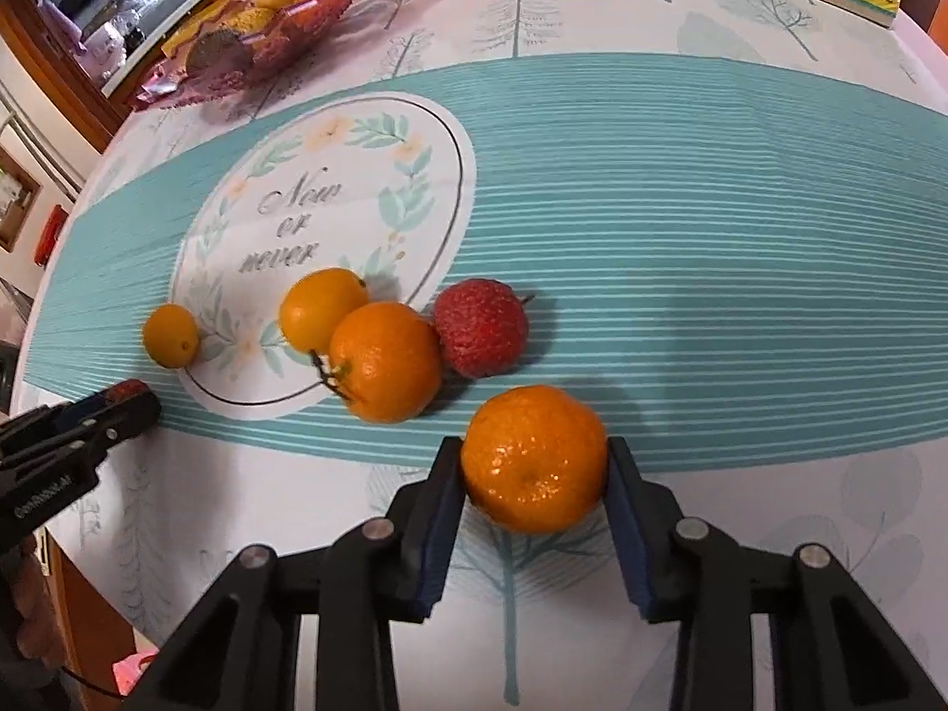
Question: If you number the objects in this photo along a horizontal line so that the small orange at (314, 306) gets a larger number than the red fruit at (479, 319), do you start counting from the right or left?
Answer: right

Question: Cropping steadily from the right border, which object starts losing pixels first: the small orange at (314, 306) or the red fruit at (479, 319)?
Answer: the red fruit

